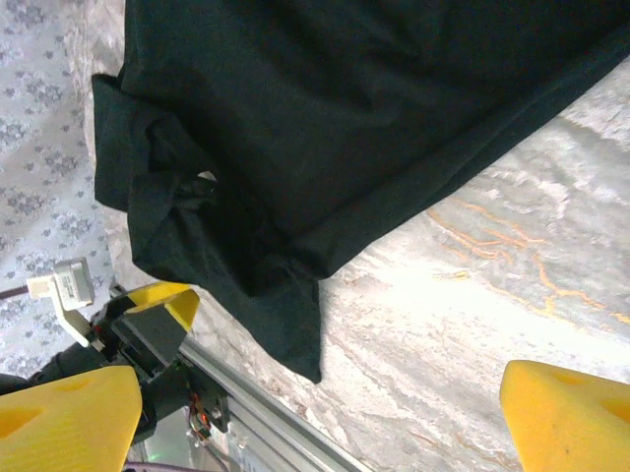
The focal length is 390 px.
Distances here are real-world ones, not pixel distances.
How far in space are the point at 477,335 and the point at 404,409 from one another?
0.094 meters

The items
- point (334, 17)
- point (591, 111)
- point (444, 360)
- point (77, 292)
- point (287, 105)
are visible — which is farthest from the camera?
point (77, 292)

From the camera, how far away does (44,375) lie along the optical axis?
0.339 meters

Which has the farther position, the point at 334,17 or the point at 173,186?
the point at 173,186

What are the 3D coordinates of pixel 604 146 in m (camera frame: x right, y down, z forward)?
(0.122, -0.038, 0.161)

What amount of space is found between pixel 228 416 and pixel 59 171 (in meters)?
0.507

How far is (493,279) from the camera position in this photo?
20.9 cm

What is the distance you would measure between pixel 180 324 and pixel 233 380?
0.510 ft

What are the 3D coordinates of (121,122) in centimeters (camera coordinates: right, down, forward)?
(-18.0, -10.5, 35.2)

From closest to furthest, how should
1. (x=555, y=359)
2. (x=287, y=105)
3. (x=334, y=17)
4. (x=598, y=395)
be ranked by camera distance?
(x=598, y=395) → (x=555, y=359) → (x=334, y=17) → (x=287, y=105)

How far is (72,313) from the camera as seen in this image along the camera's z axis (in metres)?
0.346

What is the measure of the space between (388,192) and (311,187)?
67 millimetres

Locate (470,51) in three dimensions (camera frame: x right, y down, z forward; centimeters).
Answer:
(7.4, -8.9, 18.4)

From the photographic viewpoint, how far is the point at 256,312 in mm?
303

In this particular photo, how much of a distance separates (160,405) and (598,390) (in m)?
0.550

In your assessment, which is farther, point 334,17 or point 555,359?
point 334,17

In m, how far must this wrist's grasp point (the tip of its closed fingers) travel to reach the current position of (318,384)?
0.274

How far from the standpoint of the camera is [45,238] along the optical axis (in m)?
0.668

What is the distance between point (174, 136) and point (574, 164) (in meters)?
0.305

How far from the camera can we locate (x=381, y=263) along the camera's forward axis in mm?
261

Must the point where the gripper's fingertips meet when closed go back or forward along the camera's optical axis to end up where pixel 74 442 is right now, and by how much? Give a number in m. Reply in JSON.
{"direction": "back", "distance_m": 0.022}

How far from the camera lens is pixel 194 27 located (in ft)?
0.941

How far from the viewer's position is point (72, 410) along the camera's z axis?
7.0cm

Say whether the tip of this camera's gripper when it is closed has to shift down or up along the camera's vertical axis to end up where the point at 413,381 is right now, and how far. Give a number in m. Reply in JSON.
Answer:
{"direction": "down", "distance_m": 0.066}

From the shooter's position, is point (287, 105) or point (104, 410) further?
point (287, 105)

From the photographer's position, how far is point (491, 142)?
0.613 ft

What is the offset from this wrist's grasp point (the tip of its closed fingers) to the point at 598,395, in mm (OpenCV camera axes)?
(52, -5, -22)
